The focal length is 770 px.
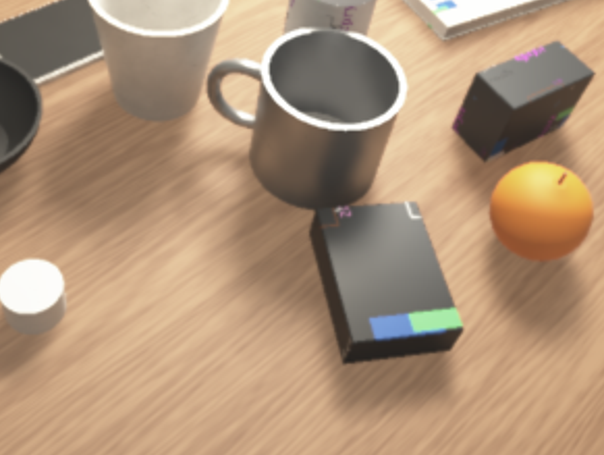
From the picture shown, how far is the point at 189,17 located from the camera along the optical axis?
548 millimetres

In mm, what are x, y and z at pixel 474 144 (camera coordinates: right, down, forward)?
(128, -62, 575)

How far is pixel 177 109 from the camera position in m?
0.542

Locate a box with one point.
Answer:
(522, 100)

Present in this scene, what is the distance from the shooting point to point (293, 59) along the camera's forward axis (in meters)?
0.520

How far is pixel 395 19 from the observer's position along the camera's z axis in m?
0.658

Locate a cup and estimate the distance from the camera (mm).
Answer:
(160, 5), 547 mm

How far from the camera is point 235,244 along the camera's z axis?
1.631 feet

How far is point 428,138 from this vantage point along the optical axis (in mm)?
580

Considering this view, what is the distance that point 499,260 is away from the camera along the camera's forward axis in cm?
52.3

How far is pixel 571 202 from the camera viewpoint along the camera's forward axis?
485mm
